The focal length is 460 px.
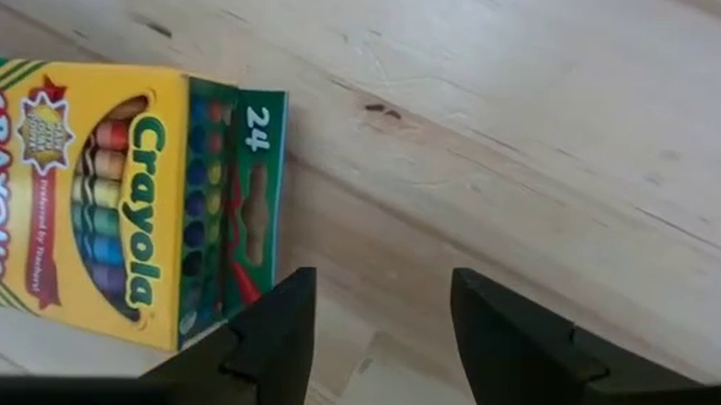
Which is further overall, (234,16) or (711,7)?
(234,16)

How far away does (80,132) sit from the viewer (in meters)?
0.12

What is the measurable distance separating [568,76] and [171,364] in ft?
0.38

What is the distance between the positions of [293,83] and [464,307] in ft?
0.27

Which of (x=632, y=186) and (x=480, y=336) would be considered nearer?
(x=480, y=336)

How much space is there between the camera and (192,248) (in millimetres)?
117

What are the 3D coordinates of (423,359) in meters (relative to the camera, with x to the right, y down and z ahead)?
(0.019, 0.048, 0.140)

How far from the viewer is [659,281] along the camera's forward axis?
0.410 ft

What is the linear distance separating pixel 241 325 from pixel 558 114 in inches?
3.88

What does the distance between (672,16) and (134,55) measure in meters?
0.15

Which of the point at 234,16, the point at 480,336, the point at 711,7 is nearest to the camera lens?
the point at 480,336

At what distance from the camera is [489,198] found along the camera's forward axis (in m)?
0.13

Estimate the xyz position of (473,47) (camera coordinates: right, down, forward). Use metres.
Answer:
(0.031, -0.042, 0.126)

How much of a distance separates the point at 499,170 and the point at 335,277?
58mm

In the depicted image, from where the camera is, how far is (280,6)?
0.14 m

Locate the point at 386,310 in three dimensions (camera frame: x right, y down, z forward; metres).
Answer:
(0.008, 0.033, 0.141)

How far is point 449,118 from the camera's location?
0.427 ft

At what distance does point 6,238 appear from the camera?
12.6 cm

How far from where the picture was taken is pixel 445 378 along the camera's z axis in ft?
0.46

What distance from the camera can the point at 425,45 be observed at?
12.9 centimetres

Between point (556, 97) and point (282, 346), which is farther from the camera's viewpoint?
point (556, 97)

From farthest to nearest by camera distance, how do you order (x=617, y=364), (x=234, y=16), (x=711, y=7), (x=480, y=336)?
1. (x=234, y=16)
2. (x=711, y=7)
3. (x=480, y=336)
4. (x=617, y=364)

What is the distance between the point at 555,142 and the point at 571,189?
1.3 centimetres
